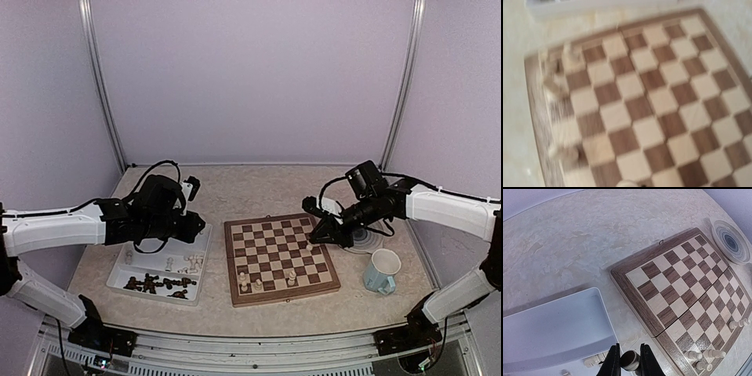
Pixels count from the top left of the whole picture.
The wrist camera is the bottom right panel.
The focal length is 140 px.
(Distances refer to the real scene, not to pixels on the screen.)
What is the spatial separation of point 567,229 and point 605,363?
330mm

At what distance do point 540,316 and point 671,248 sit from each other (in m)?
0.306

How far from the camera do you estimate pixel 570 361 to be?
0.198 metres

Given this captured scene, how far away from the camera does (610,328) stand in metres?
0.233

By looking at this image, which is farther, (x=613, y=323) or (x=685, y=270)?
(x=685, y=270)

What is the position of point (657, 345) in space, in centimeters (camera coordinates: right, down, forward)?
(5.3, 11.1, 22.2)

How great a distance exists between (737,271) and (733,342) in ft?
0.754

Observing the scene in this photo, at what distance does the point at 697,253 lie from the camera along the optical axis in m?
0.299

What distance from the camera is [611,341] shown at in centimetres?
22.4

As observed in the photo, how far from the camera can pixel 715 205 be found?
488 mm

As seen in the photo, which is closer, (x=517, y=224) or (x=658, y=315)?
(x=658, y=315)

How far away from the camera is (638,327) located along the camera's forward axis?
0.242m

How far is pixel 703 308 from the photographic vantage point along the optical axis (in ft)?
0.804

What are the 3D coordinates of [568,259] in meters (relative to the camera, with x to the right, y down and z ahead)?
(-0.128, -0.049, 0.274)

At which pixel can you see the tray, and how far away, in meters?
[553, 337], 0.211 meters

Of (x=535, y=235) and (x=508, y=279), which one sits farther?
(x=535, y=235)

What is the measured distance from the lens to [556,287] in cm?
24.8

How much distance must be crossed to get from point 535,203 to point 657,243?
434mm
